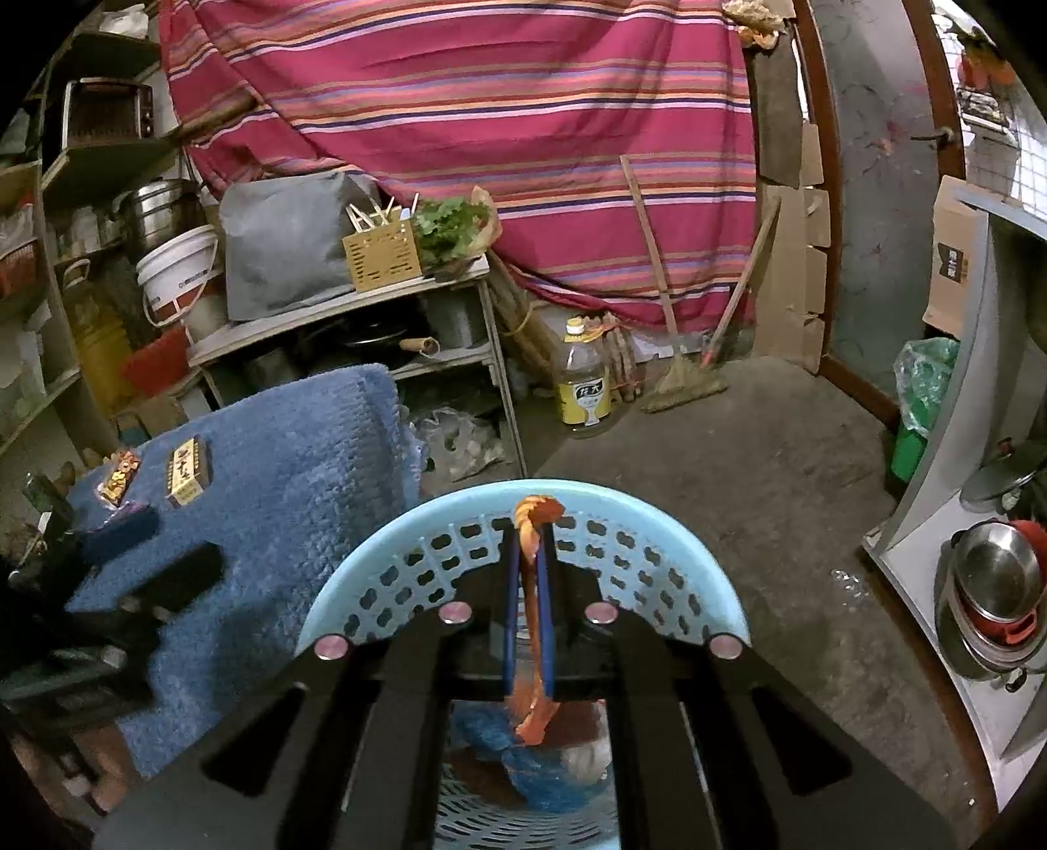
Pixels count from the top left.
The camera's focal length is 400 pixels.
[request] Width across the oil bottle seen at (583, 376), please. Tell me briefly.
[reply] 14.6 cm wide.
[request] How far does the camera sit from the broom seen at (688, 382)? Tell me briefly.
[reply] Looks like 124.6 cm.
[request] From end to end, how long is the oil bottle seen at (583, 376)? Tell me briefly.
[reply] My estimate is 33.2 cm.
